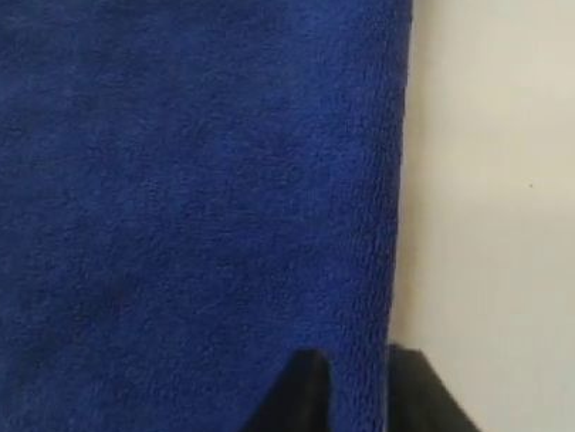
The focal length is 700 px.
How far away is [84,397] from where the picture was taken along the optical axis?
18.4cm

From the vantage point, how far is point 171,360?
185 mm

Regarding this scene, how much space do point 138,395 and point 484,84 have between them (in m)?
0.12

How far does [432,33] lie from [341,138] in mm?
42

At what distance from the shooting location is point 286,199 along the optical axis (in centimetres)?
19.1

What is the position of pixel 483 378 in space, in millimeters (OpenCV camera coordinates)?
(50, 42, 176)

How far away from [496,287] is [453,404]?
0.09 metres

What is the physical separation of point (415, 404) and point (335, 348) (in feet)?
0.27

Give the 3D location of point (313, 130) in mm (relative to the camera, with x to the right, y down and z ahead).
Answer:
(7, -24, 193)

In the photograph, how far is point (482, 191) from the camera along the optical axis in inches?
7.36

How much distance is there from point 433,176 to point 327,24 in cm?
5.2

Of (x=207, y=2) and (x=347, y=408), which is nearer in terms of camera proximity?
(x=347, y=408)

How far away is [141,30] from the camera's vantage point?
0.663 feet

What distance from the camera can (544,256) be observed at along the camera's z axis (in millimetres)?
182

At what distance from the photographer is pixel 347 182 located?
188mm

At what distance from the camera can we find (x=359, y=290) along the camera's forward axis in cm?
18.0

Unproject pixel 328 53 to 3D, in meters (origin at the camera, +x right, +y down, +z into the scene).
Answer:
(0.011, -0.045, 0.193)

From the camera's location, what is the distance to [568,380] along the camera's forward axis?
17.5cm

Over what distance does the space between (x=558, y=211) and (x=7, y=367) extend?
0.15 metres
